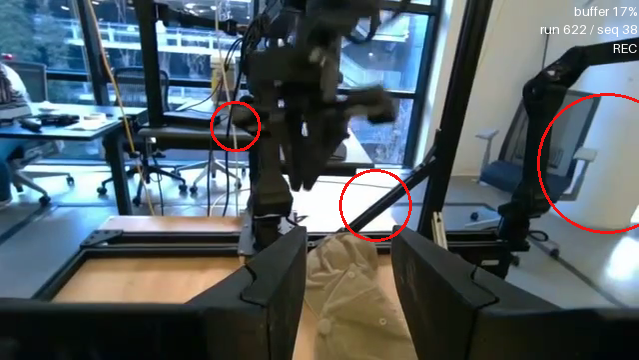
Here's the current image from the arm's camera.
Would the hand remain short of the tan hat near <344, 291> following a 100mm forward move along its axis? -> Yes.
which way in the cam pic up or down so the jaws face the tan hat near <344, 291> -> Down.
